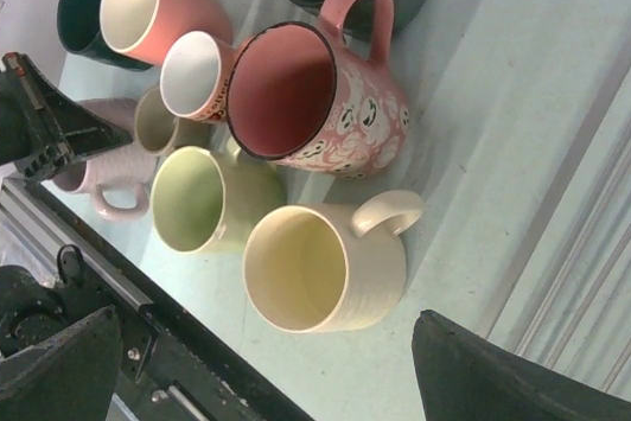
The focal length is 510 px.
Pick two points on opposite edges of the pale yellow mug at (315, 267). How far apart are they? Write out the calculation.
True size ≈ 12.1 cm
Edge pixels: (245, 278), (404, 255)
Size in the image = √((404 − 245)² + (278 − 255)²) = 161 px
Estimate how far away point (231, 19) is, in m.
0.50
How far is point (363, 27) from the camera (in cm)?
37.0
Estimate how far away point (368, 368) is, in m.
0.42
